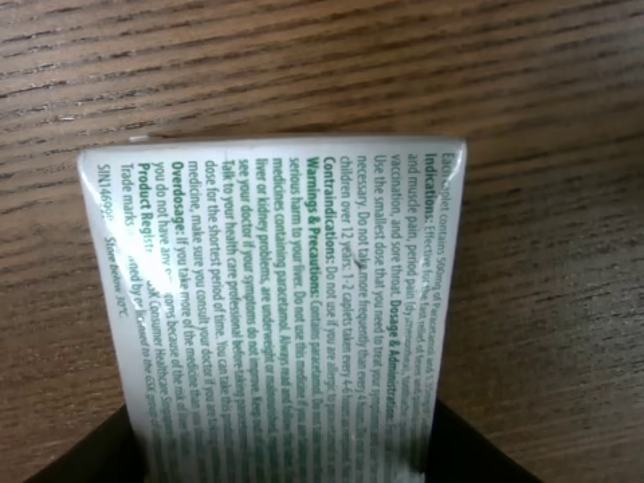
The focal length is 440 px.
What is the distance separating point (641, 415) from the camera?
107 millimetres

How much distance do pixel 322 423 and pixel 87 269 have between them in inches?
2.19

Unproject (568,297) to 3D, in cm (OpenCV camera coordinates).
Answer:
(5.2, 1.2, 9.6)

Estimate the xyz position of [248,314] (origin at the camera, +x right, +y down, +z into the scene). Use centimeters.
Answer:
(-1.1, 1.1, 6.4)

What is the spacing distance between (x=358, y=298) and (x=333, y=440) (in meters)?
0.03

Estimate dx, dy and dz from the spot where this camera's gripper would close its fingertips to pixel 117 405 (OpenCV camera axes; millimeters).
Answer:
(-39, 4, 1)

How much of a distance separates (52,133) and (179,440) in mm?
59

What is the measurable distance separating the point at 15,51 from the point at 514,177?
94 millimetres

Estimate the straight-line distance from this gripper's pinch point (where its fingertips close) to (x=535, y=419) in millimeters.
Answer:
60

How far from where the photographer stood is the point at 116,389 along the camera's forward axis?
95 mm

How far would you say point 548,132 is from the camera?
84mm

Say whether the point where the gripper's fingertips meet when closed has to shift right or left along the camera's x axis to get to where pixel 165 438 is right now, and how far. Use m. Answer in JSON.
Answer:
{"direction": "left", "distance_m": 0.017}

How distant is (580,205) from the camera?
0.09 m

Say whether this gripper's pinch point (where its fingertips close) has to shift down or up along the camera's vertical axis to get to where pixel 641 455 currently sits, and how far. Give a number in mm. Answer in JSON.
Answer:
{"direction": "down", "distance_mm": 18}

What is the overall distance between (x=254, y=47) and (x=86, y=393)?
8.2 cm

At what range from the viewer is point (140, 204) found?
59 millimetres

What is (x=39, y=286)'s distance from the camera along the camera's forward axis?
0.09 meters

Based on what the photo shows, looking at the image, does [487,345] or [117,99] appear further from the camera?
[487,345]

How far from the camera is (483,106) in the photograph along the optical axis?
8.1 centimetres

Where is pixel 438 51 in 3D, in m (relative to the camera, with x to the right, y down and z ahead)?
(0.020, -0.033, 0.078)

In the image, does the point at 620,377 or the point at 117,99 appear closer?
the point at 117,99

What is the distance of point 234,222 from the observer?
60 mm

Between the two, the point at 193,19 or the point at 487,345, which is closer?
the point at 193,19

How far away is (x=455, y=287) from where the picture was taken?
9.3 centimetres
